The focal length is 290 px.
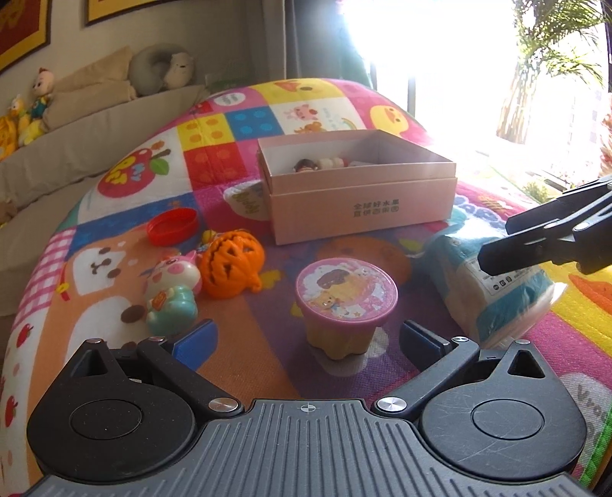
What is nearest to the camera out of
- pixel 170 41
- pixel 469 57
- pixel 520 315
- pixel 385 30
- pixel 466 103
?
pixel 520 315

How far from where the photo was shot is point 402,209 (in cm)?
27.6

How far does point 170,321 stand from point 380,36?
343.7 cm

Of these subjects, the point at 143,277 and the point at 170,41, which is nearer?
the point at 143,277

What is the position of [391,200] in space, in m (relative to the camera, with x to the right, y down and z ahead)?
(0.082, -0.051, 0.267)

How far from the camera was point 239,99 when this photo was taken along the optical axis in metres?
0.56

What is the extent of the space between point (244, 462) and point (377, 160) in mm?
459

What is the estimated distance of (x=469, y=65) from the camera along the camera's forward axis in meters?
1.71

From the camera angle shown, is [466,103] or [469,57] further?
[466,103]

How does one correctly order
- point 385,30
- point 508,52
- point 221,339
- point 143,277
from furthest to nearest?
point 385,30
point 508,52
point 143,277
point 221,339

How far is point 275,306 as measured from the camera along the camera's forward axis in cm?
20.3

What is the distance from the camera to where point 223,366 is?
16.1cm

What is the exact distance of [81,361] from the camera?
0.07 m

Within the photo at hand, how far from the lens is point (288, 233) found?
0.26 m

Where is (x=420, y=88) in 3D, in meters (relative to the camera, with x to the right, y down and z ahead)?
(1.130, -1.635, 2.365)

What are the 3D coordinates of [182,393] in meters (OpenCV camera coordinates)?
(-0.034, 0.038, 0.066)

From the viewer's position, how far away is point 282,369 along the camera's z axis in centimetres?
15.9

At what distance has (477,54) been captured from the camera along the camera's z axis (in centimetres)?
155.1

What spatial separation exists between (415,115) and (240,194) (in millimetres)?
2818

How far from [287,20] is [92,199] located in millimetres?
820

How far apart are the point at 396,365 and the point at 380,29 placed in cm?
340.9

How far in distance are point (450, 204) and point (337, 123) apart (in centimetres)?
37.9

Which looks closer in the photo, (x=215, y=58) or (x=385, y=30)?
(x=215, y=58)
